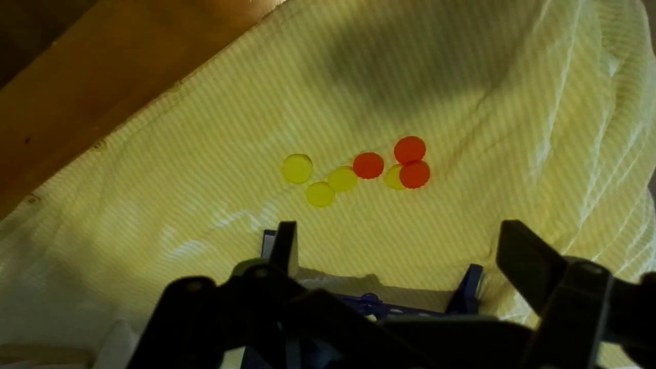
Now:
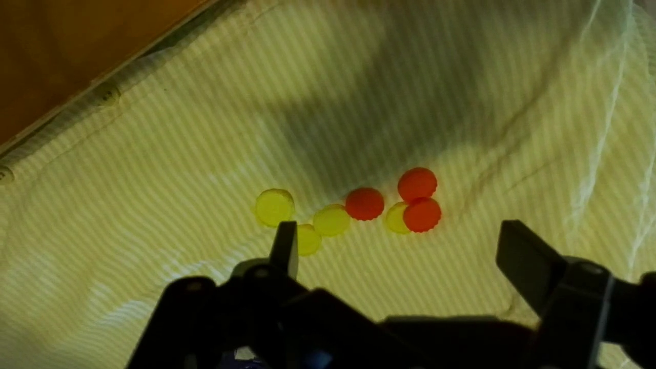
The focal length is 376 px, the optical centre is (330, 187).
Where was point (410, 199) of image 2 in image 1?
[404, 161]
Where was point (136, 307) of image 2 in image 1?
[194, 245]
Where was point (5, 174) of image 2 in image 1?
[100, 143]
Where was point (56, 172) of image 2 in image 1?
[137, 142]
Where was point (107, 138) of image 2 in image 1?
[173, 116]
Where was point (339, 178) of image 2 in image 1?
[347, 145]
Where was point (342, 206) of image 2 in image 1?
[350, 167]
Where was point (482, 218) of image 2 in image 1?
[463, 176]
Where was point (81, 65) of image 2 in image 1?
[168, 71]
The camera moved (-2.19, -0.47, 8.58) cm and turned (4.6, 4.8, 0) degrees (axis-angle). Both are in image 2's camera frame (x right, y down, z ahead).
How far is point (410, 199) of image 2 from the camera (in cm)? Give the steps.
Match in image 1: (404, 161)
Lens distortion: small
Without the rotation = (404, 161) rotated by (-4.6, -4.8, 0) degrees = (372, 191)
Shift in x = 372 - 410 = -38 px
Pixels from centre = 372 - 330 = 42 px
Depth = (focal length × move right - pixels from centre × move ahead) / shift = (376 × (-2.19) - 42 × 8.58) / (-38) = (-823.44 - 360.36) / (-38) = -1183.8 / (-38) = 31.2 cm
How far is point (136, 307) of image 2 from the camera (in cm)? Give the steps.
Match in image 1: (194, 245)
Lens distortion: small
Without the rotation = (194, 245) rotated by (-4.6, -4.8, 0) degrees = (155, 279)
Shift in y = 279 - 307 = -28 px
Pixels from centre = 279 - 187 = 92 px
Depth = (focal length × move down - pixels from centre × move ahead) / shift = (376 × (-0.47) - 92 × 8.58) / (-28) = (-176.72 - 789.36) / (-28) = -966.08 / (-28) = 34.5 cm
